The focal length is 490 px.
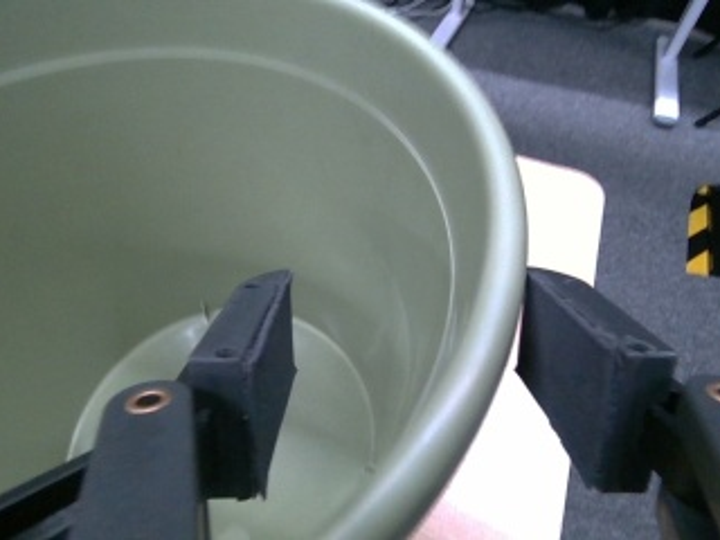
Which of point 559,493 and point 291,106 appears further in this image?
point 559,493

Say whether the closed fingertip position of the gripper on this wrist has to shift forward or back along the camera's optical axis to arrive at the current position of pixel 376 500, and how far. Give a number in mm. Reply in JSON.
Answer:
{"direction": "back", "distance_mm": 49}

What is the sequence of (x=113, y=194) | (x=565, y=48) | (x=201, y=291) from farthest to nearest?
(x=565, y=48)
(x=201, y=291)
(x=113, y=194)

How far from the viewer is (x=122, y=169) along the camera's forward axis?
202 mm

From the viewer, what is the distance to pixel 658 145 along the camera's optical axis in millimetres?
1442

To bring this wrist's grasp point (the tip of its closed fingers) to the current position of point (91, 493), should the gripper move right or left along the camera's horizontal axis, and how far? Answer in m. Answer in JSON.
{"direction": "left", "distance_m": 0.038}

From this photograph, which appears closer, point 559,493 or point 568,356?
point 568,356

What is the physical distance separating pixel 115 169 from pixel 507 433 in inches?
9.38

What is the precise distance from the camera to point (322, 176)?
19.3 centimetres

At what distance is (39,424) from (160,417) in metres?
0.183

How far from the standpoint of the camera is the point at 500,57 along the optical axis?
1.715m

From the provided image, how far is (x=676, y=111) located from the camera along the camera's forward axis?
148.3 cm

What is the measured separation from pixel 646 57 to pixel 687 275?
98.7cm

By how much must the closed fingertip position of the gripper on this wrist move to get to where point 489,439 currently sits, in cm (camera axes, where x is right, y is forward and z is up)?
(6.2, 16.0, -8.9)

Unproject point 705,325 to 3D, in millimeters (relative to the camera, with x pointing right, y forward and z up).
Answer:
(779, 1086, -125)

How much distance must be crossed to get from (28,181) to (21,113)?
0.083ft

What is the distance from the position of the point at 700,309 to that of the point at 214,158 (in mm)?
1246

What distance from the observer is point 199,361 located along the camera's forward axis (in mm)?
70

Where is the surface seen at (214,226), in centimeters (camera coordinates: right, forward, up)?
(-6.4, 21.7, 1.9)

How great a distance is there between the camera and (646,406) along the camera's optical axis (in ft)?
0.226

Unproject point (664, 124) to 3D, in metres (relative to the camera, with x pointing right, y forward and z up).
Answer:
(0.936, 1.480, 0.445)

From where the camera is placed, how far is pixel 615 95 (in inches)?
62.50

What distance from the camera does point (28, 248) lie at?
19.8cm

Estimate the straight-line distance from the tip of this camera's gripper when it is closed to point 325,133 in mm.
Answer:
95

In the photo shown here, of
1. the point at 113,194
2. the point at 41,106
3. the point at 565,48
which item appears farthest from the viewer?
the point at 565,48

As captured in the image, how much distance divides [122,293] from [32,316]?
0.115 feet

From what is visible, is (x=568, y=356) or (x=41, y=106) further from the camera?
(x=41, y=106)
